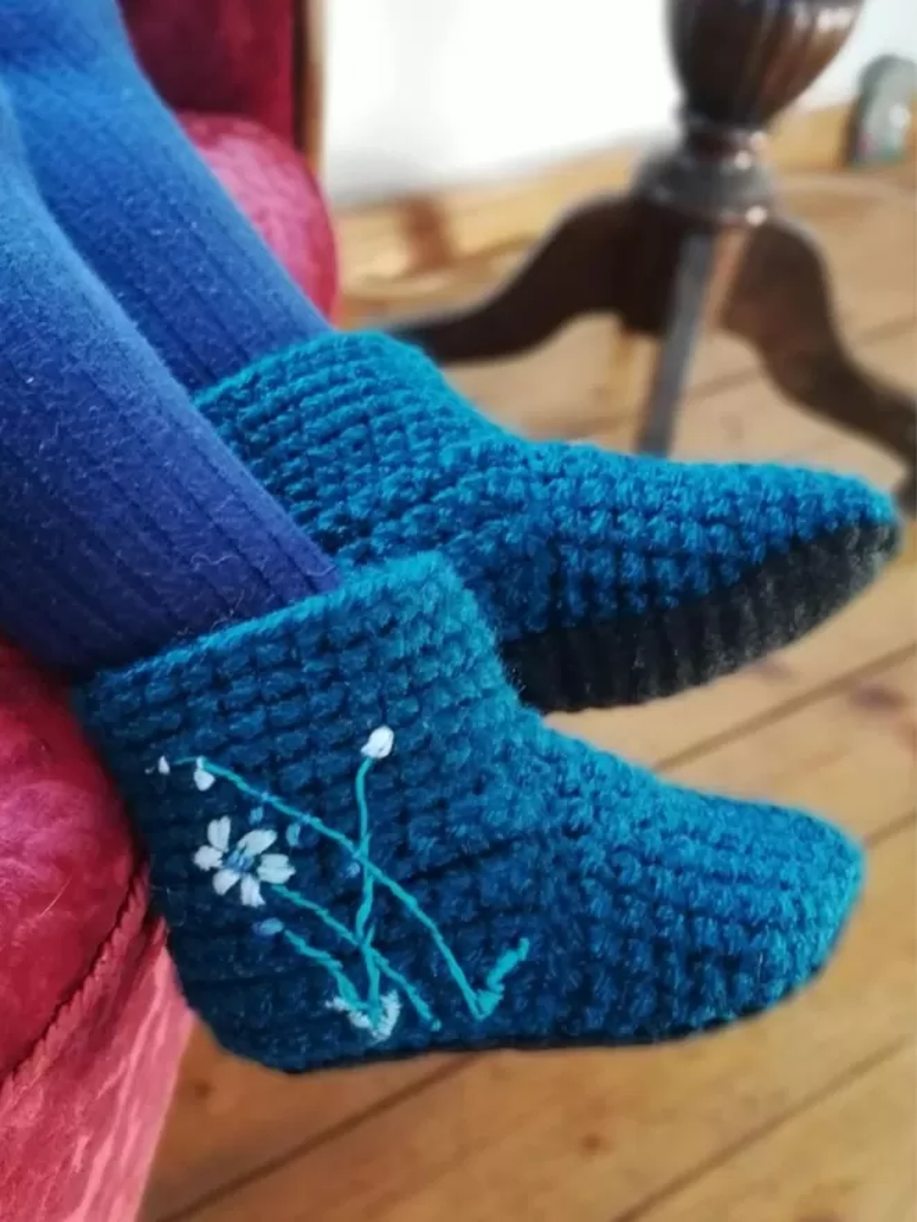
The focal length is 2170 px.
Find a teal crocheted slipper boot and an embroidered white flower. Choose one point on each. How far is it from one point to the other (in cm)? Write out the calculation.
Teal crocheted slipper boot: pixel (441, 846), depth ≈ 52.6 cm
Embroidered white flower: pixel (242, 861), depth ≈ 51.6 cm
Difference in the image plane ≈ 4.7 cm
Depth difference = 52.6 − 51.6 = 1.0 cm
Straight-line distance = √(difference in the image plane² + depth difference²) = √(4.7² + 1.0²) = 4.8 cm
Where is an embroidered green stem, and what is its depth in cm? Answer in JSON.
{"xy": [382, 879], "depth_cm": 52.5}
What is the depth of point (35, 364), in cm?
50.8
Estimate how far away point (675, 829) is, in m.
0.570
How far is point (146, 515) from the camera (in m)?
0.517
